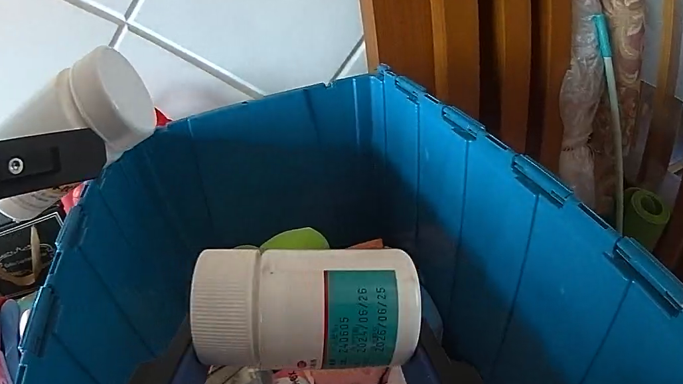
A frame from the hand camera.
Question: How wide does the hand have to open to take the smaller white bottle at column 303, row 309?
1) 6.7 cm
2) 9.9 cm
3) 3.1 cm
4) 4.5 cm
Answer: 3) 3.1 cm

Question: the smaller white bottle at column 303, row 309 or the blue crate at column 555, row 249 nearer to camera
1) the blue crate
2) the smaller white bottle
Answer: 2) the smaller white bottle

Question: In the real world, how long is the smaller white bottle at column 303, row 309?
1) 9.5 cm
2) 5.8 cm
3) 15.6 cm
4) 3.6 cm
Answer: 2) 5.8 cm

